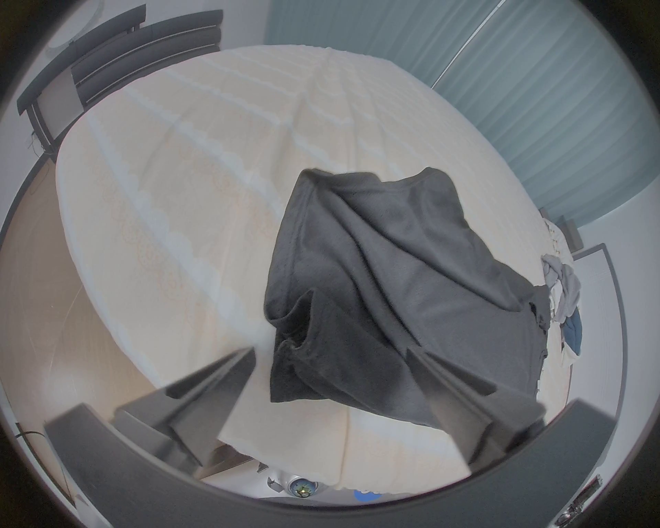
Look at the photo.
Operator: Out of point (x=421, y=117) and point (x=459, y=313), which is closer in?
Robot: Point (x=459, y=313)
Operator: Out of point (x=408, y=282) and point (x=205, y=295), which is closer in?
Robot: Point (x=205, y=295)
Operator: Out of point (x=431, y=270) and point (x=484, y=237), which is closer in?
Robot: Point (x=431, y=270)
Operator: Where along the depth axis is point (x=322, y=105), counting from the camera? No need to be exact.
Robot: Approximately 191 millimeters
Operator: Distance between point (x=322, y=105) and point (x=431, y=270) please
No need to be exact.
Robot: Approximately 246 millimeters
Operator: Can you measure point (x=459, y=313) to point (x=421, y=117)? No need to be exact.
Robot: Approximately 430 millimeters
